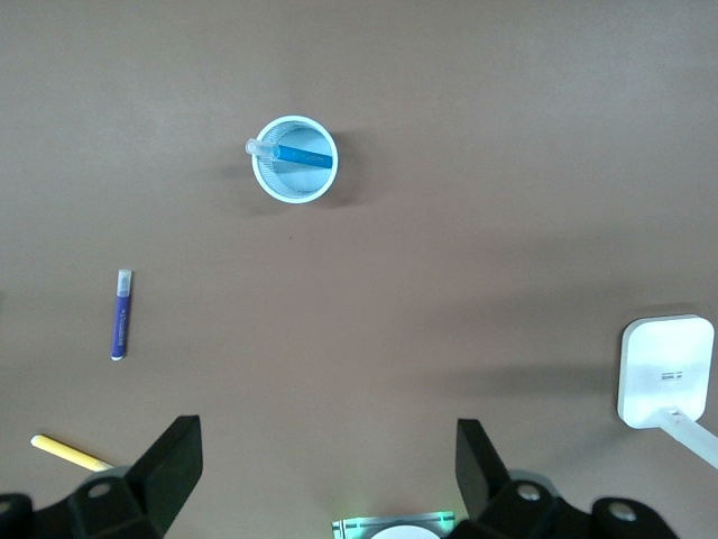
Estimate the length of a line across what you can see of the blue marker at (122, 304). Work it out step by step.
Physical size ≈ 13.1 cm
Endpoints: (118, 360), (126, 269)
Size in the image = √((126 - 118)² + (360 - 269)²) = 91 px
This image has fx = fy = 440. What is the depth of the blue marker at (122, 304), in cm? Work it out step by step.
Distance = focal length · physical size / size in the image = 440 · 13.1 / 91 = 63.3 cm
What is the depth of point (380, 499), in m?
0.671
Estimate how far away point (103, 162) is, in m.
0.552
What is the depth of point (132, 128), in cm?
54.1
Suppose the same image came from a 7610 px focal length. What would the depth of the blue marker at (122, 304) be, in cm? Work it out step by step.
Distance = focal length · physical size / size in the image = 7610 · 13.1 / 91 = 1095.5 cm
